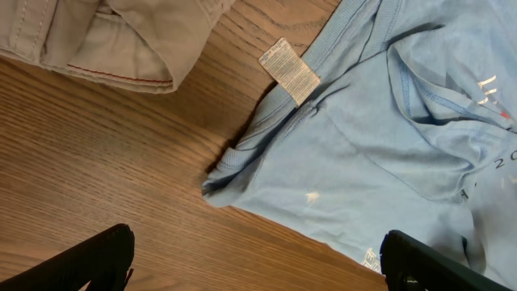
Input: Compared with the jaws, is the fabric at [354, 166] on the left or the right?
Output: Right, no doubt.
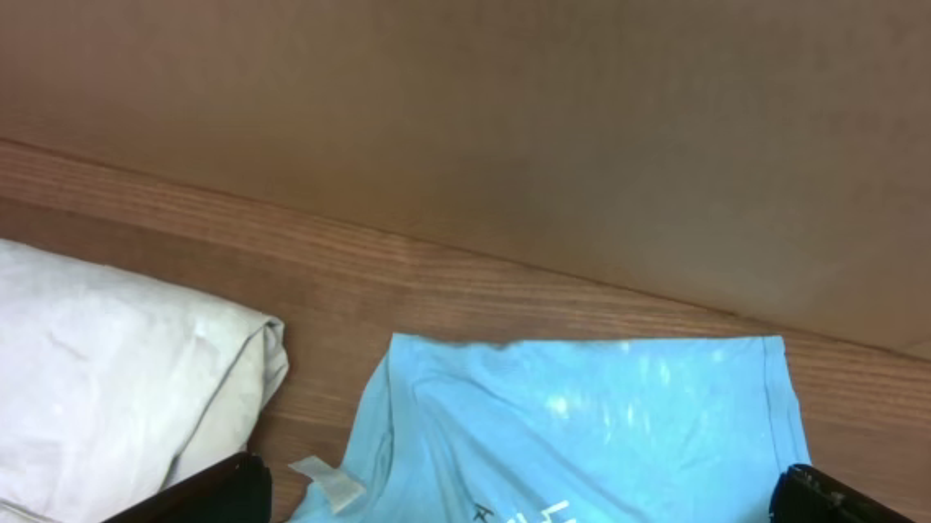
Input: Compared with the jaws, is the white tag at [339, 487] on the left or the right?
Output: Left, no doubt.
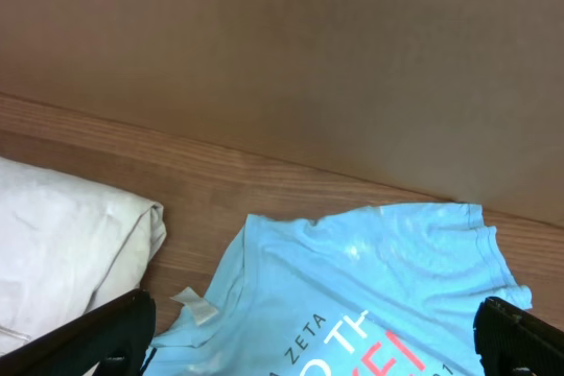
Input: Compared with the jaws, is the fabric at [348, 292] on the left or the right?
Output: Right, no doubt.
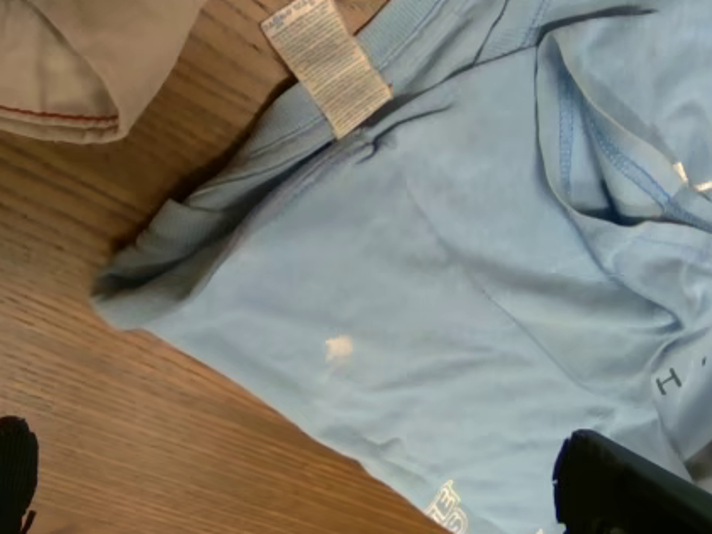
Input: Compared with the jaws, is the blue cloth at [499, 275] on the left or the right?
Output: Right, no doubt.
